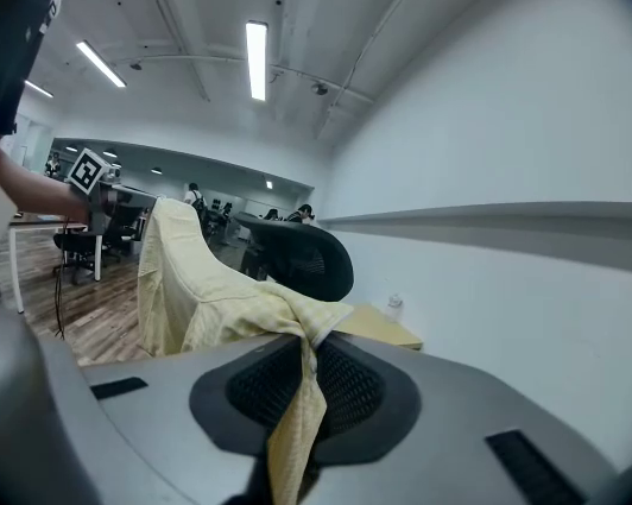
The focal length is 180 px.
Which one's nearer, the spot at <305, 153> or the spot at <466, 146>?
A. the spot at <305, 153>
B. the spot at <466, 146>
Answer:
B
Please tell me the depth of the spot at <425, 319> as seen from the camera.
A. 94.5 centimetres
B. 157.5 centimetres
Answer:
A
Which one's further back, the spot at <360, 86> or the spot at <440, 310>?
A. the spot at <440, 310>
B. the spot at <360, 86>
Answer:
B
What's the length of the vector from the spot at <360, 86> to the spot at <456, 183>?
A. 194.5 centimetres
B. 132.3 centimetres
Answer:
A
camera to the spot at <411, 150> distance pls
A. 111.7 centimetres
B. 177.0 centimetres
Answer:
A
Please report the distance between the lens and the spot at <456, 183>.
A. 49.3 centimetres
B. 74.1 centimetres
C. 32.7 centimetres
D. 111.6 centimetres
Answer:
B
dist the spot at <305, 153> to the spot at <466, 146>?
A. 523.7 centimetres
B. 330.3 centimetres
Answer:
B
